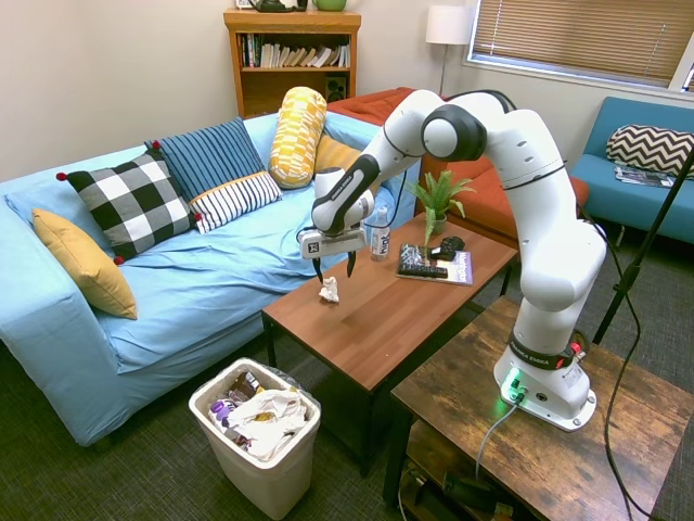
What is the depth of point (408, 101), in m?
0.870
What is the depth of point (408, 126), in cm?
87.3
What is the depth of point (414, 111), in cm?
85.5
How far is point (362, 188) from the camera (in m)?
0.964
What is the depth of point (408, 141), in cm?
89.2
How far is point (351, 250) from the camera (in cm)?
127.7
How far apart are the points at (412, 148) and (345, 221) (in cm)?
25.1
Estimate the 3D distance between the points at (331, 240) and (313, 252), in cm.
6.0
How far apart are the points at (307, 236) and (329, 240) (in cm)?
6.7
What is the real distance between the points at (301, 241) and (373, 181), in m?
0.341
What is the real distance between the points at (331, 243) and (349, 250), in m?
0.064
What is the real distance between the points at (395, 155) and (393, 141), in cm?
3.0
